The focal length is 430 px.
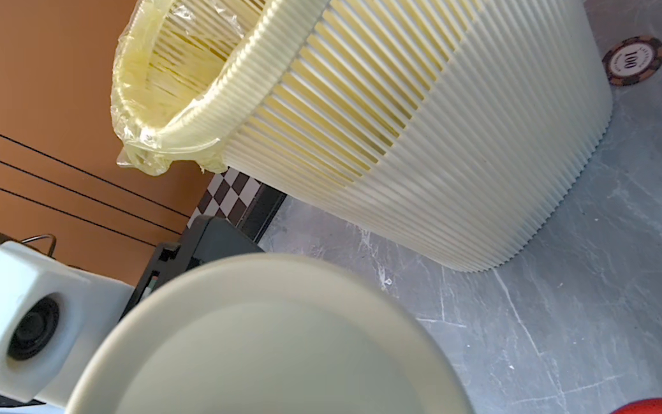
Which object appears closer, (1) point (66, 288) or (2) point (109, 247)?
(1) point (66, 288)

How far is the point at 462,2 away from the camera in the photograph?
0.22 m

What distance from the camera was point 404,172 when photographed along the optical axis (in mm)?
257

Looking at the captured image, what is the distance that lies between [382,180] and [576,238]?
195 millimetres

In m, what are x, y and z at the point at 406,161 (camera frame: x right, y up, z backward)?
(0.040, 0.024, -0.251)

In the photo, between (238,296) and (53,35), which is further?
(53,35)

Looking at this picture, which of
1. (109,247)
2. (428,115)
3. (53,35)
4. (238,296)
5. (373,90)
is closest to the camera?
(238,296)

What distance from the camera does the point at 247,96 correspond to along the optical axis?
0.17m

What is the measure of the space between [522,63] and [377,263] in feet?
0.84

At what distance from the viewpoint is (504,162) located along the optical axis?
305 millimetres

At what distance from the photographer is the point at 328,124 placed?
0.677ft

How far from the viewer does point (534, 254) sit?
379 mm

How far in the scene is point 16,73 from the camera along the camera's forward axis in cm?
56.6

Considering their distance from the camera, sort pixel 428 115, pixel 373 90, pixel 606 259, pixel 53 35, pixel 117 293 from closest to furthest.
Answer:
pixel 117 293, pixel 373 90, pixel 428 115, pixel 606 259, pixel 53 35

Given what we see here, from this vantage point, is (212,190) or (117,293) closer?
(117,293)

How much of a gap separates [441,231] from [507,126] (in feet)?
0.25

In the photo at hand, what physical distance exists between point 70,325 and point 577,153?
1.192 feet

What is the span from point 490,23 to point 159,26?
0.25 meters

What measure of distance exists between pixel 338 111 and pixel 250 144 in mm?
44

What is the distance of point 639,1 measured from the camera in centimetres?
39.8

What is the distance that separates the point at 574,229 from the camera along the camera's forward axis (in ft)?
1.20

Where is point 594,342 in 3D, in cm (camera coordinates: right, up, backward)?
(18.1, -9.0, -32.9)

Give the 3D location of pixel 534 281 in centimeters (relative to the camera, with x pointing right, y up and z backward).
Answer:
(15.9, -5.6, -37.1)
